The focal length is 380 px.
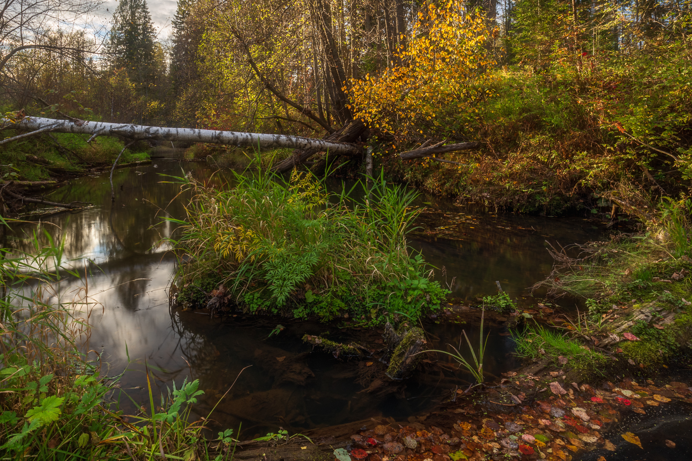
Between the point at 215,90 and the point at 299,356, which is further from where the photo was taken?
the point at 215,90

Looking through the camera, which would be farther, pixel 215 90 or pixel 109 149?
pixel 215 90

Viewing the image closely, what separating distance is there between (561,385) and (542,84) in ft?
34.8

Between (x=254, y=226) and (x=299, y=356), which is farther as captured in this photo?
(x=254, y=226)

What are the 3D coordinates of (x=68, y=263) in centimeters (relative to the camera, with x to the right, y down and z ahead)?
(-491, 58, 619)

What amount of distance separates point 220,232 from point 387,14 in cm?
1153

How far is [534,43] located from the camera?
19.9 m

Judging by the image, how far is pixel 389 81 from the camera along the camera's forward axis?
11069mm

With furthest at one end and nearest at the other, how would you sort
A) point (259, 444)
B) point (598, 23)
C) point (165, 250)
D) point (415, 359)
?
point (598, 23), point (165, 250), point (415, 359), point (259, 444)

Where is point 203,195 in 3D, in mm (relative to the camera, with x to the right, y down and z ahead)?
(-2016, -490, 5098)

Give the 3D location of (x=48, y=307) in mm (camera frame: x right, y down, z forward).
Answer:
(-1778, 461, 2083)

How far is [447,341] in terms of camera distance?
414cm

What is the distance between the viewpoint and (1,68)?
8.26 metres

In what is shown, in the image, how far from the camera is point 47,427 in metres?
1.48

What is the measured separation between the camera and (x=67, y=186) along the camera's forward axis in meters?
12.5

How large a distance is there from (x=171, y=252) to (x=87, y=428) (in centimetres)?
570

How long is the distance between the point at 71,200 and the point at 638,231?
13.9 metres

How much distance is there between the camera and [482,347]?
12.4 feet

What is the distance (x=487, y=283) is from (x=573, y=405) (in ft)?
9.84

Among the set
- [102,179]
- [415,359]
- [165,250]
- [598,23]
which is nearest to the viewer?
[415,359]

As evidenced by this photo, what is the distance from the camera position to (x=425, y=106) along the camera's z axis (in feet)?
36.3

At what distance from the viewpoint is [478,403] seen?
3020mm

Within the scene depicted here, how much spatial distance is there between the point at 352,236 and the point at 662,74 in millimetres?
7500
